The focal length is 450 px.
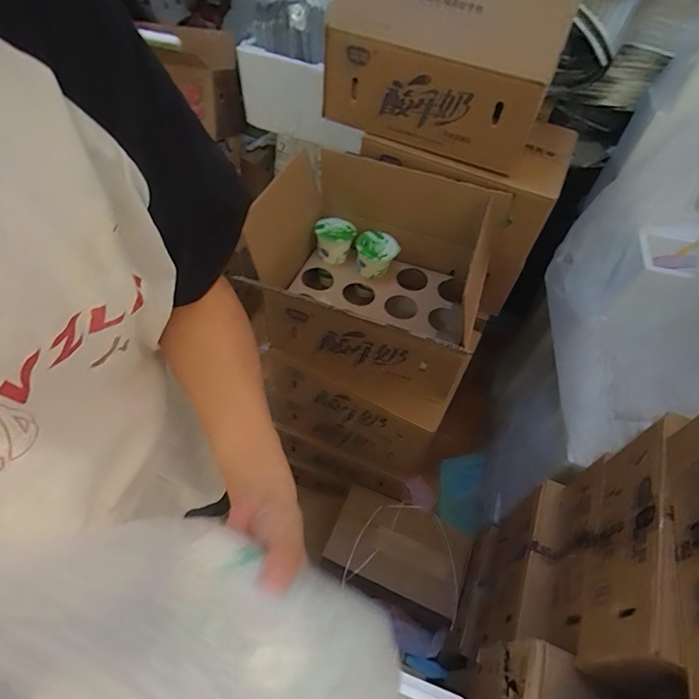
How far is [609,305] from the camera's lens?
0.903 metres

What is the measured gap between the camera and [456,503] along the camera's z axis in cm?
143.4

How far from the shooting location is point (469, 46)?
76.4 centimetres

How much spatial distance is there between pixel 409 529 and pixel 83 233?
3.534ft

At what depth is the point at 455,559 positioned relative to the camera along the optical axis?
1071 mm

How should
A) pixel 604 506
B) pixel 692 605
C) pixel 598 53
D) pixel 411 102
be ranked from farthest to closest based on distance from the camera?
pixel 598 53 > pixel 411 102 > pixel 604 506 > pixel 692 605

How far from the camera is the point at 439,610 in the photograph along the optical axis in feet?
3.476

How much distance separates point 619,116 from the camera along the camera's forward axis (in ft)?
3.672

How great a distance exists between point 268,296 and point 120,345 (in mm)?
536

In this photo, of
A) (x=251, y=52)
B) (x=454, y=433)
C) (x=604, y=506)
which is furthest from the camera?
(x=454, y=433)

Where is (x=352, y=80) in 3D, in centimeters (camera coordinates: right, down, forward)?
(0.5, -47.0, 78.9)

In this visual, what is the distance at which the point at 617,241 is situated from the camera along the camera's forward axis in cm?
88.5

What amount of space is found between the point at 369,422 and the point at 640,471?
1.597 ft

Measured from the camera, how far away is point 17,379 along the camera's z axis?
245 millimetres

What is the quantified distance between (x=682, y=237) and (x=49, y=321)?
101.0cm

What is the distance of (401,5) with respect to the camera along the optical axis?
2.441 ft

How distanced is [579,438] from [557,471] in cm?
9.0

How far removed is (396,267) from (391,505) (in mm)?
615

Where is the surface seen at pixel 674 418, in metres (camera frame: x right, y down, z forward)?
(0.395, 0.083, 0.549)

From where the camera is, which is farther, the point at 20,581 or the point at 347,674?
the point at 347,674

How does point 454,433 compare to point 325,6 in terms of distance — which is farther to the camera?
point 454,433

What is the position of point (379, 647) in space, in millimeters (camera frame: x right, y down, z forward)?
(38, 379, 574)

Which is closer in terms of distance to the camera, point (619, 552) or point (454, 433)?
point (619, 552)
